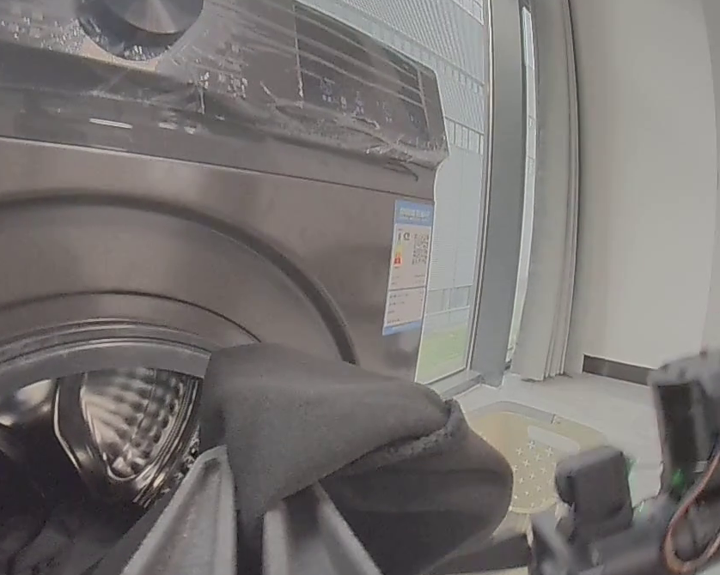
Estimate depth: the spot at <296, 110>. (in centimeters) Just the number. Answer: 24.7
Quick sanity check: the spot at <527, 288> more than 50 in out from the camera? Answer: Yep
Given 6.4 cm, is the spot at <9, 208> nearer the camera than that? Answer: Nope
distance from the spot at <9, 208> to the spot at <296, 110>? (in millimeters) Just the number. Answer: 166
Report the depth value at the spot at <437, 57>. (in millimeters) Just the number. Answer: 1564
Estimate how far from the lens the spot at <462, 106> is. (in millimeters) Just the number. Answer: 1754
